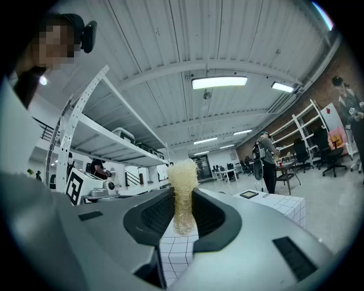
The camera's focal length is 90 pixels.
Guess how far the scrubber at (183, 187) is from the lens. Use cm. 9.9
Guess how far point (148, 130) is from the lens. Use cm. 128.4
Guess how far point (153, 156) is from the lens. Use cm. 122.7
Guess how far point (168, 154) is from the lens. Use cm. 215.2
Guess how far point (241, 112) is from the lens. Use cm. 291.8
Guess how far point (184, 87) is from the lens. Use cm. 177.1
